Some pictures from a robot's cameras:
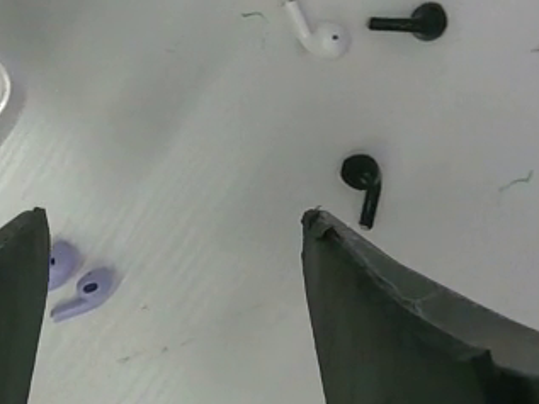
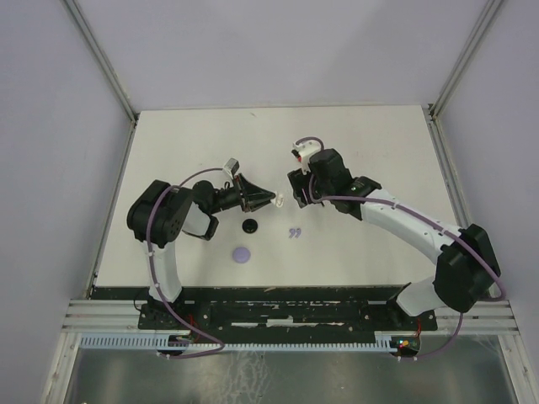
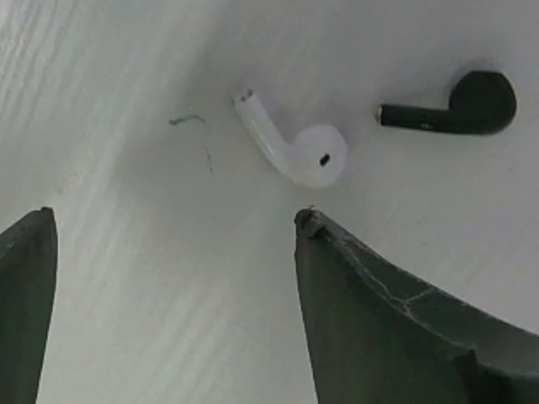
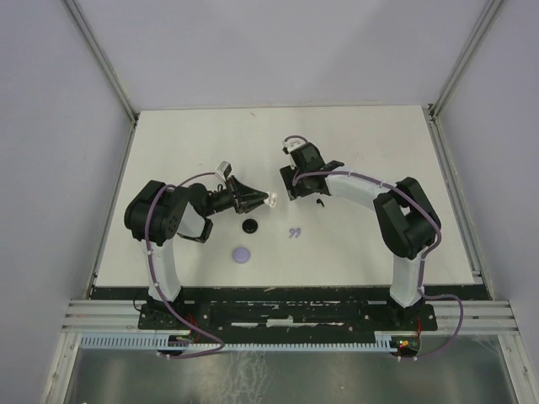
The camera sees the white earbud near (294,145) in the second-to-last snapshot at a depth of 18 cm.
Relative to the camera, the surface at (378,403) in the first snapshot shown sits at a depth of 10 cm.
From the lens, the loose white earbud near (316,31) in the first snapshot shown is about 28 cm away.
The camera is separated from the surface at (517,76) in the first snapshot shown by 30 cm.
